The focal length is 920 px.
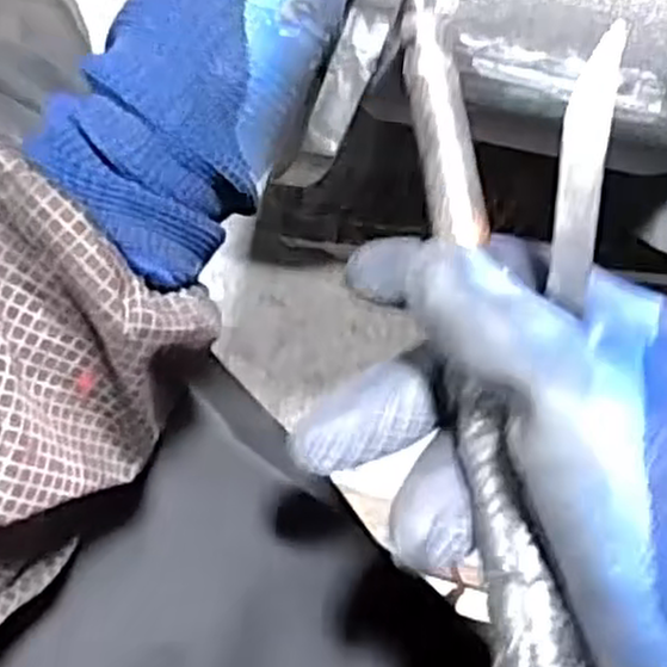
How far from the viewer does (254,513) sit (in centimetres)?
32.4

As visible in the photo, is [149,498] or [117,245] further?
[149,498]

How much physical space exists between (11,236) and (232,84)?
63 millimetres

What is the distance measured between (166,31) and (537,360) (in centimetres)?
11.9

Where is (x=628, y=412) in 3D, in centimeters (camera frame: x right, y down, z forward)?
(6.5, 1.7, 20.1)

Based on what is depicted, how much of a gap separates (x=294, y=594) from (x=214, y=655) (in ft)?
0.11

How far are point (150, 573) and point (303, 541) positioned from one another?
54 millimetres

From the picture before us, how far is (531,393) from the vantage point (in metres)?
0.21

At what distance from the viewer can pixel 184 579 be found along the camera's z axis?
0.31 meters

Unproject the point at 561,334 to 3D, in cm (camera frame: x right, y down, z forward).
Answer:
(5.4, 0.0, 21.3)

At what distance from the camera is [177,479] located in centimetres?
31.6

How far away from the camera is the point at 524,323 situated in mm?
218

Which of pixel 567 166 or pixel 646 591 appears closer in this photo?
pixel 646 591

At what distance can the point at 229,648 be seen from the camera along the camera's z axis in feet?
1.04

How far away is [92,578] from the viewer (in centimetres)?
30.0

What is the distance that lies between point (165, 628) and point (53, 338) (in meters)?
0.12

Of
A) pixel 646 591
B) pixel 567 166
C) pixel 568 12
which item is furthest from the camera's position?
pixel 568 12

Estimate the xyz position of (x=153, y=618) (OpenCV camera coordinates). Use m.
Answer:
(-0.055, 0.088, 0.303)

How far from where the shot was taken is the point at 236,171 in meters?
0.24

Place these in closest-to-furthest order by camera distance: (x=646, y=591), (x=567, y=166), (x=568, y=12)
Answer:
(x=646, y=591) → (x=567, y=166) → (x=568, y=12)

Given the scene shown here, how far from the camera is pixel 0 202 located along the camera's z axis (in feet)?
0.70

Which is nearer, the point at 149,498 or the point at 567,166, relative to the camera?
the point at 567,166

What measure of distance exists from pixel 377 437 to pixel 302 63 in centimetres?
10.1
